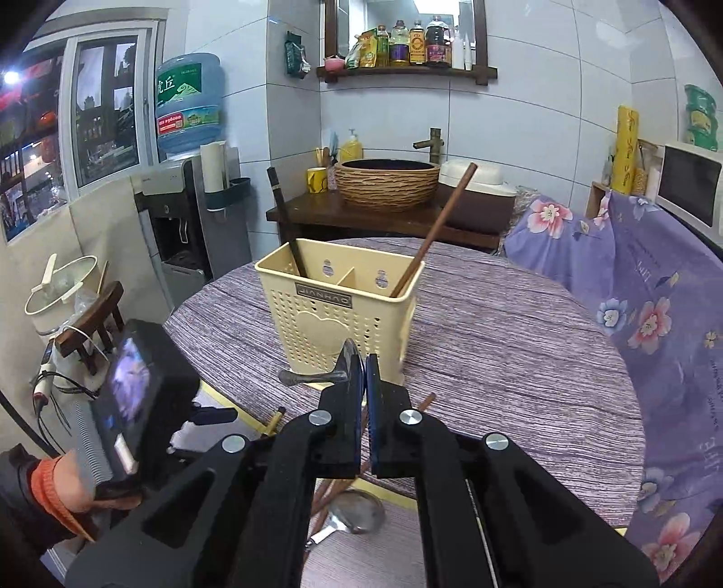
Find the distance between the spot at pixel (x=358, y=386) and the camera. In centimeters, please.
10.2
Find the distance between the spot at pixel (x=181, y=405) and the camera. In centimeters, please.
12.3
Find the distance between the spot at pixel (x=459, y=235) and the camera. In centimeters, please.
74.8
